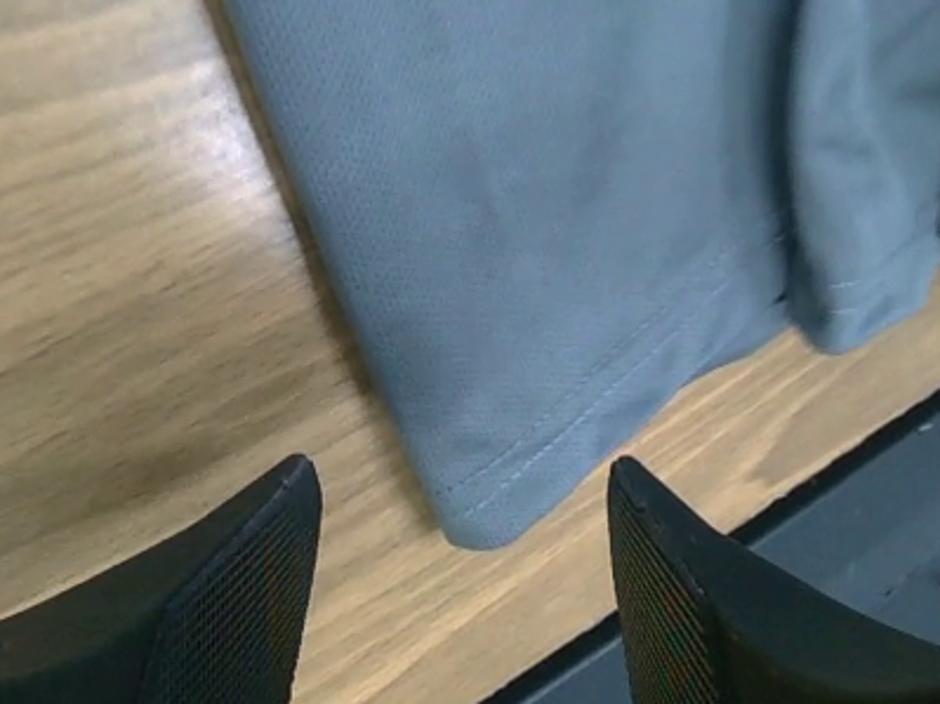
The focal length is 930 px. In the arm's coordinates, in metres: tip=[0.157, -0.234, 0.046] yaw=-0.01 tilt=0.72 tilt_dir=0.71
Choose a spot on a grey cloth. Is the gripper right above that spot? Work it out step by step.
Grey cloth: pixel (623, 60)
Going straight down, the gripper lands at: (355, 390)
Offset right in the picture ≈ 0.061 m
Offset up in the picture ≈ 0.058 m
Picture right, in the arm's axes = (cos(yaw), sin(yaw)) = (cos(-0.01), sin(-0.01)) = (1.000, -0.010)
Picture up, in the arm's axes = (-sin(yaw), cos(yaw)) = (0.010, 1.000)
Move = offset right × picture right + offset up × picture up = 0.061 × (1.000, -0.010) + 0.058 × (0.010, 1.000) = (0.062, 0.057) m
Goal = tip + move = (0.157, -0.234) + (0.062, 0.057) = (0.219, -0.177) m
Distance to move = √(0.062² + 0.057²) = 0.084 m
Lined up (within 0.02 m)? 0.084 ≥ 0.02, so no
